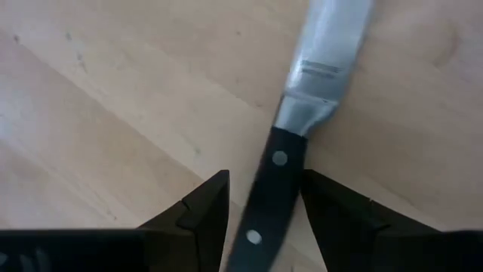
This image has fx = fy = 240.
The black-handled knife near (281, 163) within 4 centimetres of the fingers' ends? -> Yes.
